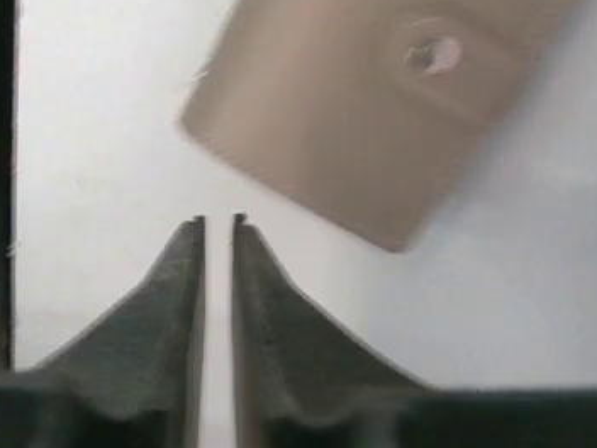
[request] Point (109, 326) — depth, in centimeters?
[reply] 9.1
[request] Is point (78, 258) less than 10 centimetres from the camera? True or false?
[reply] False.
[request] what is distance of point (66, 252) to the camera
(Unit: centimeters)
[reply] 24.0
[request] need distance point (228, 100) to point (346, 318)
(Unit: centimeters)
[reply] 8.9
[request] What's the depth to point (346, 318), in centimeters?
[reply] 24.7
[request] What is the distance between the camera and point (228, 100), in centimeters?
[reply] 19.5
